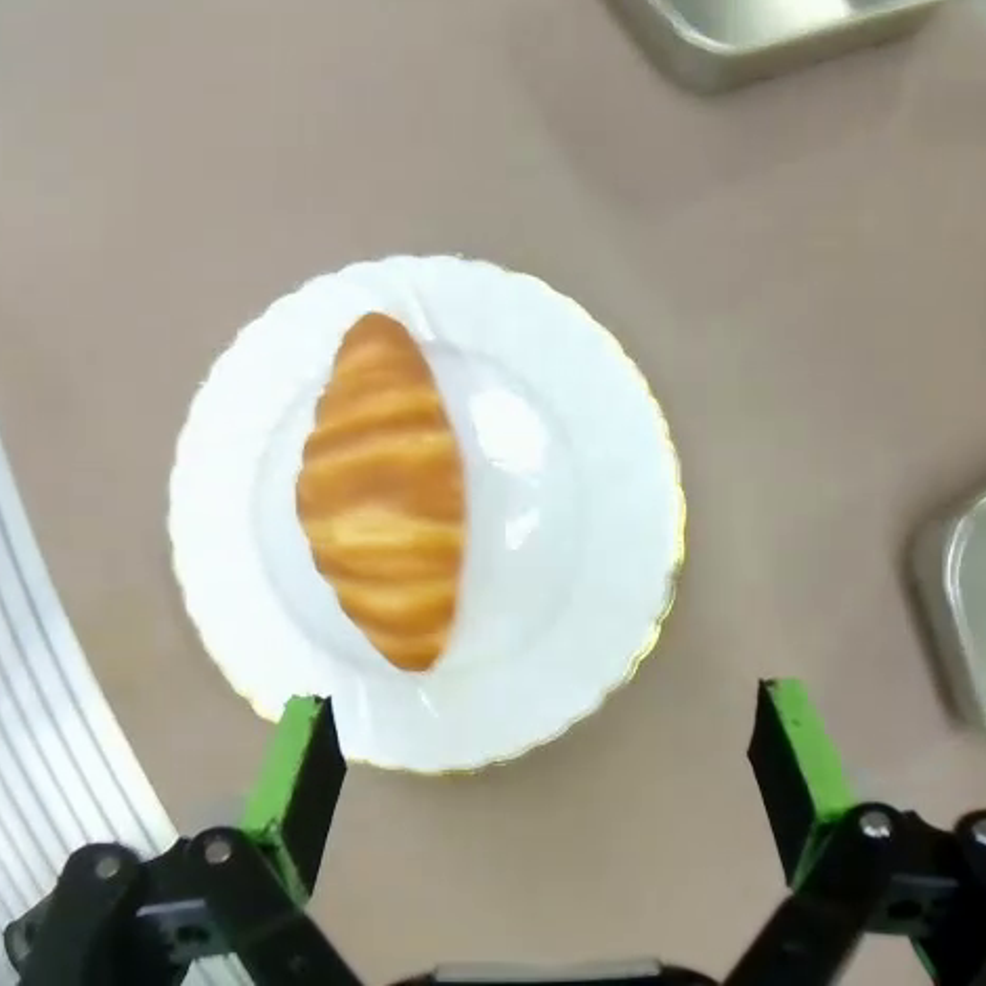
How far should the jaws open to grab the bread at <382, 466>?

Around 0.067 meters

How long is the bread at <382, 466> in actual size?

Around 0.137 meters

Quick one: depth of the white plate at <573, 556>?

Around 0.320 meters

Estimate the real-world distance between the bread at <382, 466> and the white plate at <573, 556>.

Around 0.091 meters

